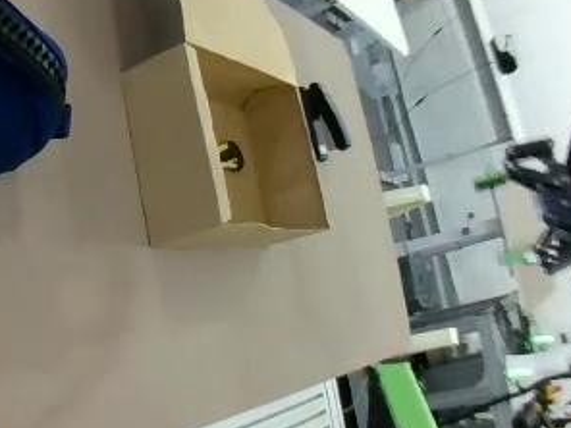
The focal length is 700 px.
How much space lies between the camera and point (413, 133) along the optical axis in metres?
4.312

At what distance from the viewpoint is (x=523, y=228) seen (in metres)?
2.902

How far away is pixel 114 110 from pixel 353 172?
0.616 m

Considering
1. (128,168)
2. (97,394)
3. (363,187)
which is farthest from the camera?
(363,187)

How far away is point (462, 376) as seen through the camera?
2.671 meters

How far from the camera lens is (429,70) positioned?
4216 mm

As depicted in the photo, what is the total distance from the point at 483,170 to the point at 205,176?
3699 mm

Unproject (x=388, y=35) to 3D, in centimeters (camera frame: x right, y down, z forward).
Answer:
(26.0, -43.1, 166.8)

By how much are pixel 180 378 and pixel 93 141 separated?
9.45 inches

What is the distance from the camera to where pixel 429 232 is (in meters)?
4.282

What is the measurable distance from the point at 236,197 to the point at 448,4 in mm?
3659

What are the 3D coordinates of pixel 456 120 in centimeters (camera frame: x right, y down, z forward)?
(104.4, -55.5, 414.7)

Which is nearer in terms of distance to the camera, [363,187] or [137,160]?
[137,160]

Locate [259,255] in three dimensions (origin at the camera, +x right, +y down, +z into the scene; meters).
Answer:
(-0.031, 0.050, 0.847)

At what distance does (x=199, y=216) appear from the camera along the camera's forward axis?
2.098 ft

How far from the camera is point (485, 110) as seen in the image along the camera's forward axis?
13.249ft

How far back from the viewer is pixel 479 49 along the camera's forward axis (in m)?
3.773

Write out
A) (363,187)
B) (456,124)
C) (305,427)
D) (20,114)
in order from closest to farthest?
(20,114) → (305,427) → (363,187) → (456,124)

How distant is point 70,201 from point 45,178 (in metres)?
0.033

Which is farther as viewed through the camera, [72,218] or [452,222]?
[452,222]

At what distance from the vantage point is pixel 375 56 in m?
4.328

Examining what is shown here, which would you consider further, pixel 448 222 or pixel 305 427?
pixel 448 222

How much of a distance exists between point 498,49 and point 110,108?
3.230 meters
